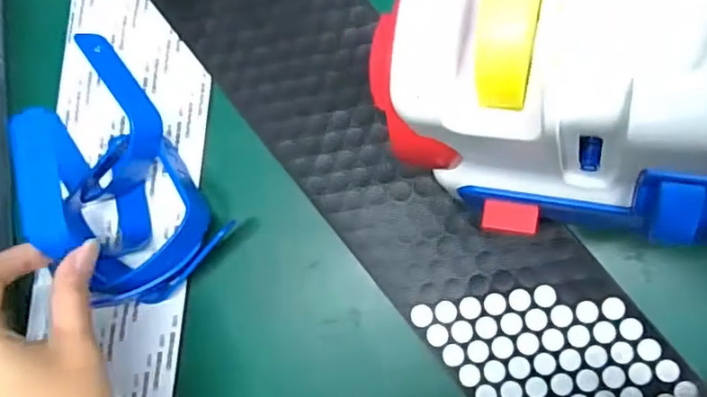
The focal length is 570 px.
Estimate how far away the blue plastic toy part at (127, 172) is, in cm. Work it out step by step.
Edge pixels: (25, 109), (163, 301)
Physical size ≈ 13.4 cm
Size in the image = √((163 − 25)² + (301 − 109)²) = 236 px
Depth = focal length × physical size ÷ size in the image = 570 × 13.4 ÷ 236 = 32.4 cm
